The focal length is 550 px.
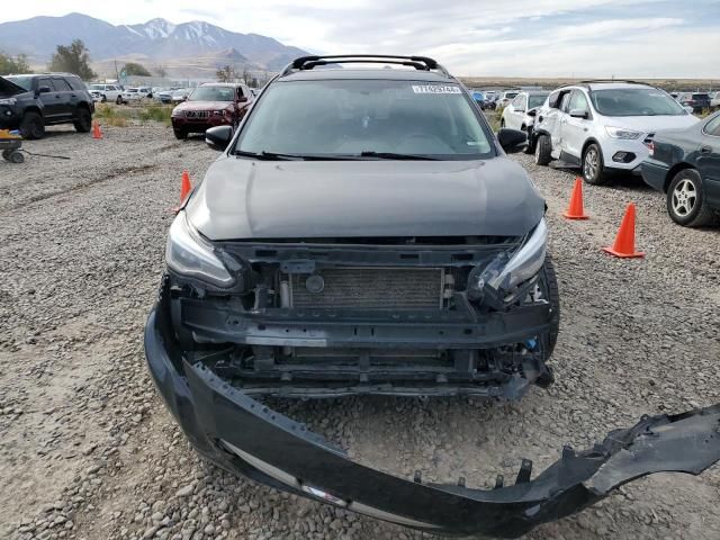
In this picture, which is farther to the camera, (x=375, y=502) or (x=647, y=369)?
(x=647, y=369)

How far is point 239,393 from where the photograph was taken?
1827 millimetres

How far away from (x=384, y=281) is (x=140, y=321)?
2.43 meters

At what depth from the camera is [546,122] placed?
11797 mm

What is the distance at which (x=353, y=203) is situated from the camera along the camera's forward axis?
2492 mm

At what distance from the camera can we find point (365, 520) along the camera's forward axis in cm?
229

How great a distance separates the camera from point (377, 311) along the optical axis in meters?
2.37

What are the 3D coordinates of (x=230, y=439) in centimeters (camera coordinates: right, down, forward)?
(-44, 57, 186)

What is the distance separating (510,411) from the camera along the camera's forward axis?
9.91 ft

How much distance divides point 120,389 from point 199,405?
5.12ft

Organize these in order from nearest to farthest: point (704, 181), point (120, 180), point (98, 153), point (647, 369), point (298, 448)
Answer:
point (298, 448) < point (647, 369) < point (704, 181) < point (120, 180) < point (98, 153)

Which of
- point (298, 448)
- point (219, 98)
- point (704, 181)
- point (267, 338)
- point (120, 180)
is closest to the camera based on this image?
point (298, 448)

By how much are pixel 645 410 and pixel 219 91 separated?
54.3ft

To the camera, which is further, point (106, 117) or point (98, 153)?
point (106, 117)

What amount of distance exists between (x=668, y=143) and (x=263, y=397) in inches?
260

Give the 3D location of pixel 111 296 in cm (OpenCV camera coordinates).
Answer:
(-205, 22, 456)

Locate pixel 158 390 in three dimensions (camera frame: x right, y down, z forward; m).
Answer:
(-0.81, 0.48, 2.20)

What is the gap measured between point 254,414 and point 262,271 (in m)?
0.79

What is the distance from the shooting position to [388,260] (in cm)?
230

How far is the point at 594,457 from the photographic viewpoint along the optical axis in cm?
189

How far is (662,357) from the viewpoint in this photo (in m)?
3.64

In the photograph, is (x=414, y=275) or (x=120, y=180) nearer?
(x=414, y=275)

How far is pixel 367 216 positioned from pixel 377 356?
61cm
